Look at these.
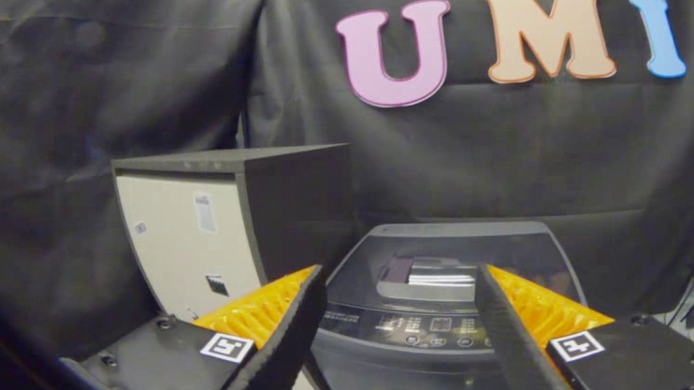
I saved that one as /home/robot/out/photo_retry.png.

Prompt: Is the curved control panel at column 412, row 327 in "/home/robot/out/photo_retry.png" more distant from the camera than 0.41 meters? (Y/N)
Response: N

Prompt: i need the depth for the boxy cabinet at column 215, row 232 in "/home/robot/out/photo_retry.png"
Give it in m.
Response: around 0.351 meters

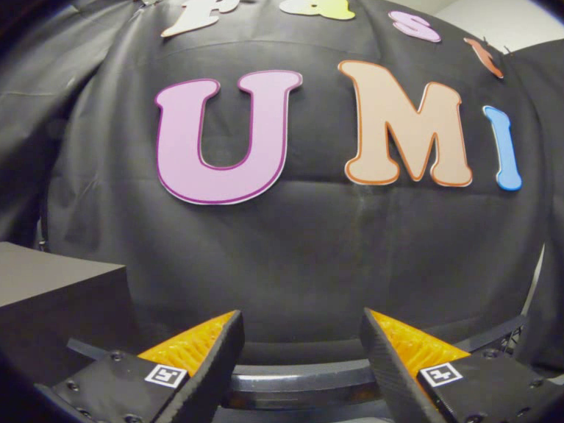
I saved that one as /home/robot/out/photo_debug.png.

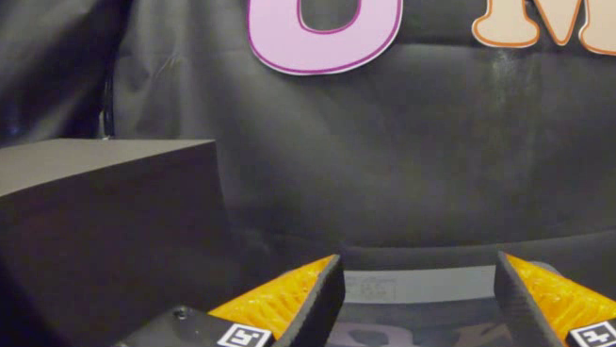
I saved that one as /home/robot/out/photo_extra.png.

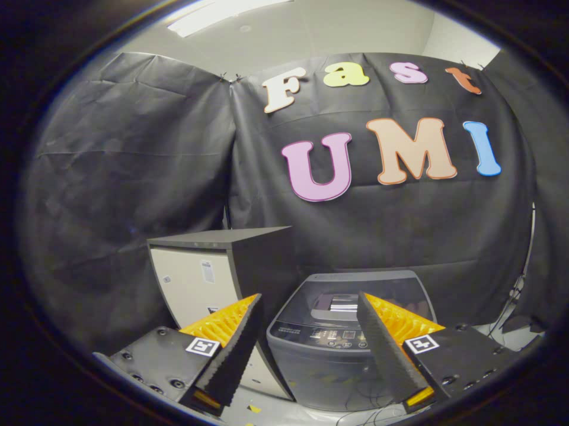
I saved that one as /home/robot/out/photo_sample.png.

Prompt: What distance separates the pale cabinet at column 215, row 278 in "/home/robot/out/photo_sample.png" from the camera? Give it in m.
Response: around 0.345 meters

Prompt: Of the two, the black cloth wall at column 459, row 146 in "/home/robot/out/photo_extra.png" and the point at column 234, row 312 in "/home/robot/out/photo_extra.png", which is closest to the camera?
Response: the point at column 234, row 312 in "/home/robot/out/photo_extra.png"

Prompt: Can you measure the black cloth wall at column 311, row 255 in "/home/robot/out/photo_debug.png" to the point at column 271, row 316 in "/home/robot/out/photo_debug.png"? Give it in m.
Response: around 0.150 meters

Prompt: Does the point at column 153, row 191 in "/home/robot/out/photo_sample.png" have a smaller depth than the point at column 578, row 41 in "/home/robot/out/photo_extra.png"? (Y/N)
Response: N

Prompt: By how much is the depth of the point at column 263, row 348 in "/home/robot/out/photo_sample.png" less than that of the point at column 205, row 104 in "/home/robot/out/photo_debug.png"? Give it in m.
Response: 0.099 meters

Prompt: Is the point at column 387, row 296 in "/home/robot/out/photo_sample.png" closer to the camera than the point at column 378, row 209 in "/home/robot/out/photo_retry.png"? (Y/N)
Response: Y

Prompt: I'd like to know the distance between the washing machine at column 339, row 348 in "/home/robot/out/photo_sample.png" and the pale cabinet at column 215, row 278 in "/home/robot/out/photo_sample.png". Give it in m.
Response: around 0.274 meters

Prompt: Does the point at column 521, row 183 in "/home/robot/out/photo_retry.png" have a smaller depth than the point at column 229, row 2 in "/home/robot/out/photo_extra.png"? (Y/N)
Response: N

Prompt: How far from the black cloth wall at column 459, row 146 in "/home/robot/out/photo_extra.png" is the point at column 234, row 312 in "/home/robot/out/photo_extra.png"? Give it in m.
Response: around 0.399 meters

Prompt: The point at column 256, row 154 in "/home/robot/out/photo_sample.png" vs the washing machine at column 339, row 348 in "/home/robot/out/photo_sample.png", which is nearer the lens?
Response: the washing machine at column 339, row 348 in "/home/robot/out/photo_sample.png"

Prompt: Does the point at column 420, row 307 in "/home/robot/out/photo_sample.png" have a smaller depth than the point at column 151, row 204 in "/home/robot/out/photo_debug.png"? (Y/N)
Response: Y

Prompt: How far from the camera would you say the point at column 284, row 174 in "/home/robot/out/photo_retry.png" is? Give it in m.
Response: around 0.376 meters

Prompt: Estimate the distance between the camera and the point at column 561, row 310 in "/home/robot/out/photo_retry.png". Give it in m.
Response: around 0.086 meters

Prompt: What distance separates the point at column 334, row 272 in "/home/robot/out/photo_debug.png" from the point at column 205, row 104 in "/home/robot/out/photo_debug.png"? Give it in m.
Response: around 0.438 meters

